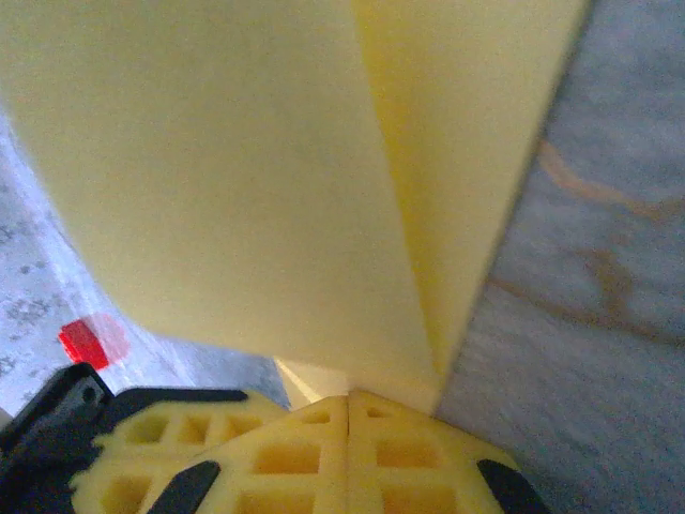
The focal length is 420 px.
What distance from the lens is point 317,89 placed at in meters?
0.063

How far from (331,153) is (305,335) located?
0.045m

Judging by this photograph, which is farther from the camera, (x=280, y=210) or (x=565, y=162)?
(x=280, y=210)

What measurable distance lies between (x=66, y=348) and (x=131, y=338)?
0.607 ft

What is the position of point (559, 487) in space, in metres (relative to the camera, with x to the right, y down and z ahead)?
(0.033, 0.035, 0.063)

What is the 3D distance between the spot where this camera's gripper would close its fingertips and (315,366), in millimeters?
14

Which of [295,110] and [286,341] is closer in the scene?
[295,110]

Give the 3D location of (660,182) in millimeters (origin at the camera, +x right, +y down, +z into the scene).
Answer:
(31, -7, 40)

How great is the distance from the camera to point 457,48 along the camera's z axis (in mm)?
47

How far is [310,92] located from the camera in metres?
0.064

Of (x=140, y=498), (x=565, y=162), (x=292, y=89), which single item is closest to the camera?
(x=565, y=162)

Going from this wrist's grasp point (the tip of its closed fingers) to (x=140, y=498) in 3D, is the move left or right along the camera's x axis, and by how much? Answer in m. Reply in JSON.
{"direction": "left", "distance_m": 0.050}

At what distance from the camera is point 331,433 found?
7.3cm

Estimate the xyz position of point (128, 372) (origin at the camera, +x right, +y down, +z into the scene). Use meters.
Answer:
(-0.173, 0.092, 0.334)

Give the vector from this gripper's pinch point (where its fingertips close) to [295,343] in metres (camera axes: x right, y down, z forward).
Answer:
(-0.013, -0.015, 0.007)

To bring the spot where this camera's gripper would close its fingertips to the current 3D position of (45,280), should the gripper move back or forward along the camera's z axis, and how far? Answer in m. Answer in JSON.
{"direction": "forward", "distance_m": 0.519}

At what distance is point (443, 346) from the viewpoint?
6.8 centimetres

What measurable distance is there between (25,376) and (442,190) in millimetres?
748

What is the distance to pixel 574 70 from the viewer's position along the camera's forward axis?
4.2 centimetres

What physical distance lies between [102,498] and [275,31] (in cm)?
10.3

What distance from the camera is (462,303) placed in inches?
2.45

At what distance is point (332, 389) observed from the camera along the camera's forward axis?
0.322 feet

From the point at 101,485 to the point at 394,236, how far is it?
0.296 ft

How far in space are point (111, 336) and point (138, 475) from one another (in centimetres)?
26.7

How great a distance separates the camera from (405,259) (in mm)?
65

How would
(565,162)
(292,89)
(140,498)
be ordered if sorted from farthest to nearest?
(140,498) → (292,89) → (565,162)
